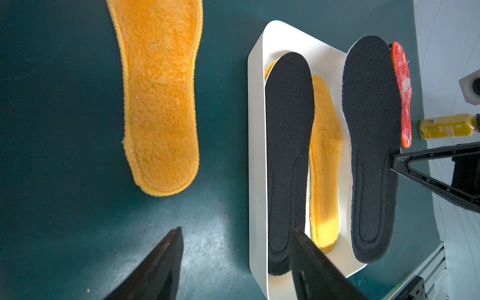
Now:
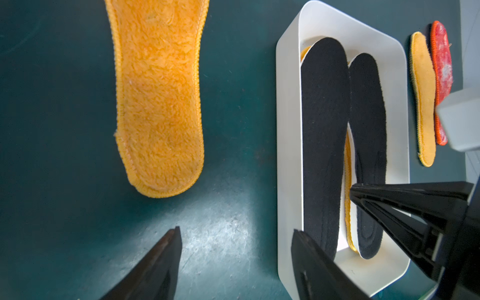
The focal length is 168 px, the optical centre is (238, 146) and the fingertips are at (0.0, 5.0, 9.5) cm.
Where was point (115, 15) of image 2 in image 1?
[124, 41]
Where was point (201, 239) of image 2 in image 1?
[197, 234]
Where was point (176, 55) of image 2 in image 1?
[175, 74]
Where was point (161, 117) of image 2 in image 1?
[163, 126]
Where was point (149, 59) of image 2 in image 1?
[152, 77]
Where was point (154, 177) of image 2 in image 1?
[157, 178]
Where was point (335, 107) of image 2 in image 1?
[301, 111]
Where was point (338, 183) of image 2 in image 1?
[304, 180]
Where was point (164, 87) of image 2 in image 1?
[165, 101]
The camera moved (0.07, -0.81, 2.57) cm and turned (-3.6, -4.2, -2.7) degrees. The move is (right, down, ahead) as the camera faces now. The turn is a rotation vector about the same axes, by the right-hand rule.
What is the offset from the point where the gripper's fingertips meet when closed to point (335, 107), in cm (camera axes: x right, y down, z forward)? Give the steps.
Match in image 1: (301, 111)
Lens distortion: small, but non-square pixels can throw off triangulation
Depth ≈ 17.6 cm
Right of the camera ≈ 10.3 cm
Down from the camera ≈ -3.8 cm
From the fingertips = (right, down, depth) − fingertips = (10.3, -3.8, 17.6) − (0.0, 5.0, 9.5) = (10.3, -8.8, 8.1) cm
Would closing now pinch that exact spot? no
